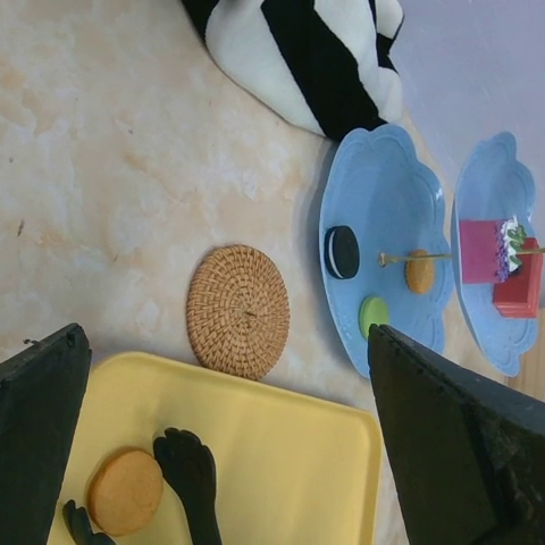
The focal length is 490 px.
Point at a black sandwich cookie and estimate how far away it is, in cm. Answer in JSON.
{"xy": [341, 249], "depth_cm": 41.8}
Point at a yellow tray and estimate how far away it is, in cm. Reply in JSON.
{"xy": [294, 443], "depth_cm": 37.0}
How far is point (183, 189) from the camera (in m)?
0.320
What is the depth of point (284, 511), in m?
0.358
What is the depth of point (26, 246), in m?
0.246
